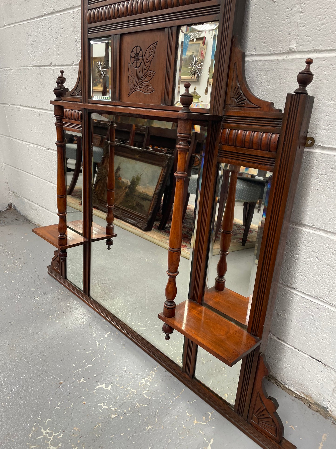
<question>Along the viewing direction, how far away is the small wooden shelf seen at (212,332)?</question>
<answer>112.3 centimeters</answer>
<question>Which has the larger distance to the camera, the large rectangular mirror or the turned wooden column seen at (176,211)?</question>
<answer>the large rectangular mirror</answer>
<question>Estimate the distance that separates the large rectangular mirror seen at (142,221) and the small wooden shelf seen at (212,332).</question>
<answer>43.7 centimeters</answer>
